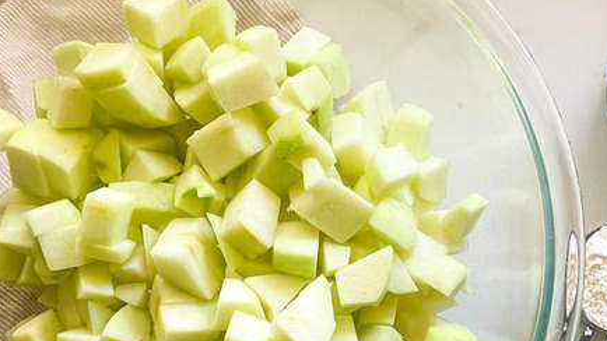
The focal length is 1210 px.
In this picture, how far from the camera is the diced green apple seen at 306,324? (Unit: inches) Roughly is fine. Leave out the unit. 15
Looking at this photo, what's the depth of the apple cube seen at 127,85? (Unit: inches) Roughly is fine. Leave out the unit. 15
